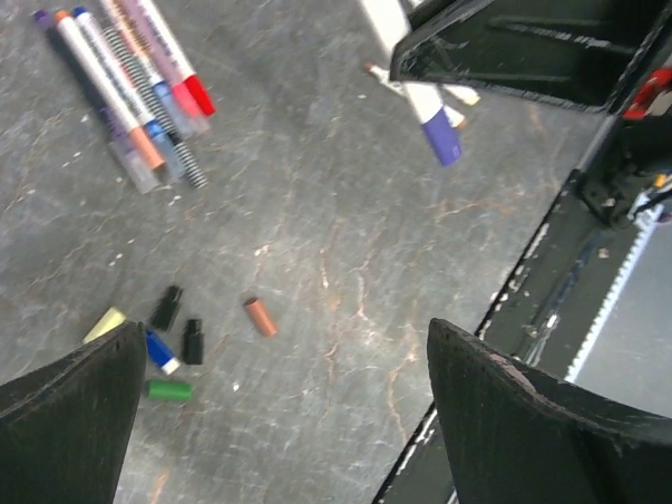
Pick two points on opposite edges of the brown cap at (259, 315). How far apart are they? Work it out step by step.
Real span ≈ 3.4 cm
Opposite edges: (249, 299), (272, 336)
Apparent span = sqrt((272 - 249)^2 + (336 - 299)^2) = 44 px
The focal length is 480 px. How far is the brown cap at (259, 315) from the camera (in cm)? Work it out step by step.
Distance = focal length * real span / apparent span = 480 * 3.4 / 44 = 37.1 cm
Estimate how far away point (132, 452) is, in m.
0.346
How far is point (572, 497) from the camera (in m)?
0.072
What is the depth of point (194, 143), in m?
0.370
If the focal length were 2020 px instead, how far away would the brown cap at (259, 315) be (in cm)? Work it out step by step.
Distance = focal length * real span / apparent span = 2020 * 3.4 / 44 = 156.1 cm
